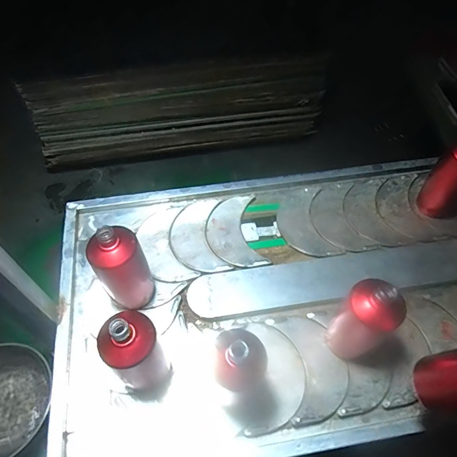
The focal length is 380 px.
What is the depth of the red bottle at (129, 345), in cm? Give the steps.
Edges: (116, 313), (147, 390)
Physical span: about 12.1 cm
Span in the image = sqrt((147 - 116)^2 + (390 - 313)^2) = 83 px
Distance = focal length * physical span / span in the image = 380 * 12.1 / 83 = 55.4 cm
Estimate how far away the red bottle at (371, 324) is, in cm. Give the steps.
Edges: (329, 349), (396, 288)
Physical span: about 14.0 cm
Span in the image = sqrt((396 - 329)^2 + (349 - 288)^2) = 91 px
Distance = focal length * physical span / span in the image = 380 * 14.0 / 91 = 58.5 cm
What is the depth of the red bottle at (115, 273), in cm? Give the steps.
Edges: (101, 227), (141, 308)
Physical span: about 15.5 cm
Span in the image = sqrt((141 - 101)^2 + (308 - 227)^2) = 90 px
Distance = focal length * physical span / span in the image = 380 * 15.5 / 90 = 65.4 cm
